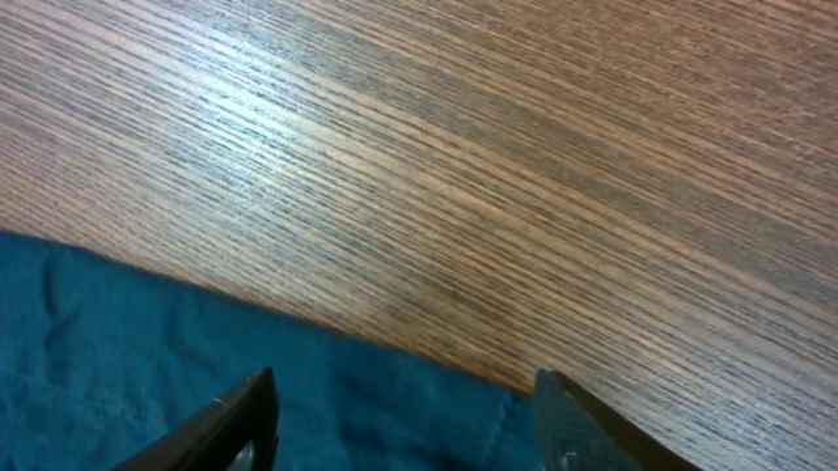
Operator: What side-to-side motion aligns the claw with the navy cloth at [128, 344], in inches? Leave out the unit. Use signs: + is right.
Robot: -3.4
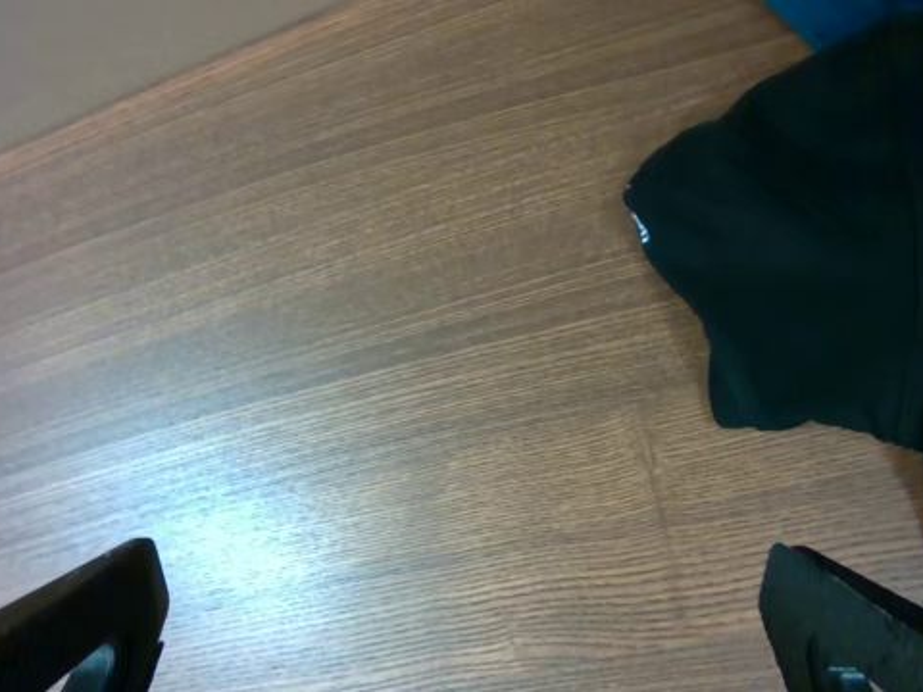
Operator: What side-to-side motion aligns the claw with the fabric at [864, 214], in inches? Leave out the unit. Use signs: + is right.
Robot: +6.3
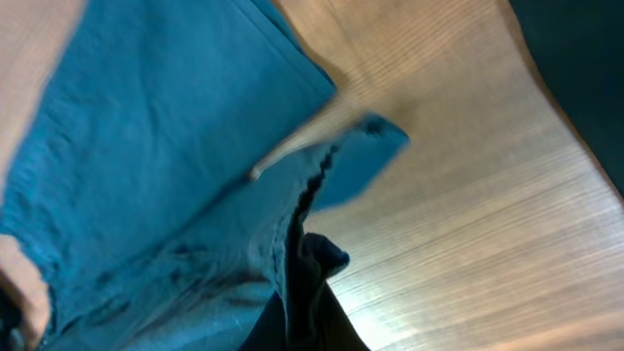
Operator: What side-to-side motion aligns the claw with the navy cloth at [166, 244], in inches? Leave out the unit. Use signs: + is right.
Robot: -6.4
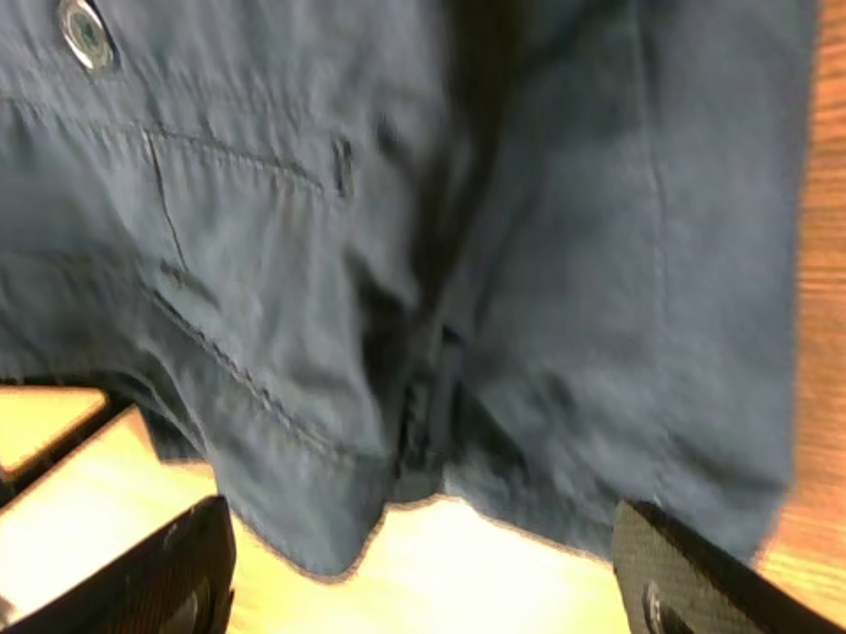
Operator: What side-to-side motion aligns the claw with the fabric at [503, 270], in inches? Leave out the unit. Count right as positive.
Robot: +0.6
